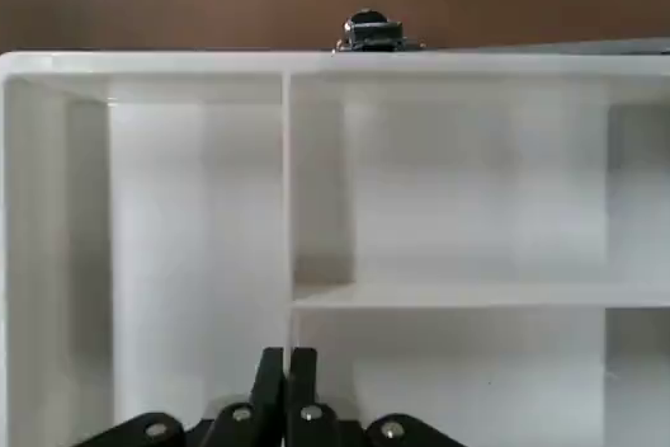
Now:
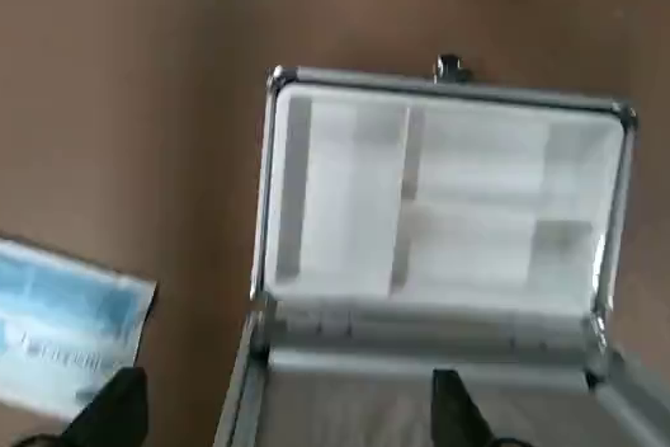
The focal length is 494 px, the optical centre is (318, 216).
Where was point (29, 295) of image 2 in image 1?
out of view
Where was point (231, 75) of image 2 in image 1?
hidden
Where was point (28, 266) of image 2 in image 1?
out of view
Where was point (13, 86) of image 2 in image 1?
out of view
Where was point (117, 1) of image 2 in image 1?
out of view
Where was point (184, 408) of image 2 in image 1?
out of view
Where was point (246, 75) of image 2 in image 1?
hidden
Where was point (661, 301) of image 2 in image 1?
out of view
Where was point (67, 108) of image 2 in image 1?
out of view
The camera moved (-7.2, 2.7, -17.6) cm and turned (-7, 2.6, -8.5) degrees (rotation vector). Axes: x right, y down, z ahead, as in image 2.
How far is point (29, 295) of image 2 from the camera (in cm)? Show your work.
In image 1: out of view, so can't triangulate
Estimated depth ≈ 44.6 cm
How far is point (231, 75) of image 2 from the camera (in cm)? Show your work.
In image 1: hidden, so can't triangulate
Estimated depth ≈ 44.4 cm
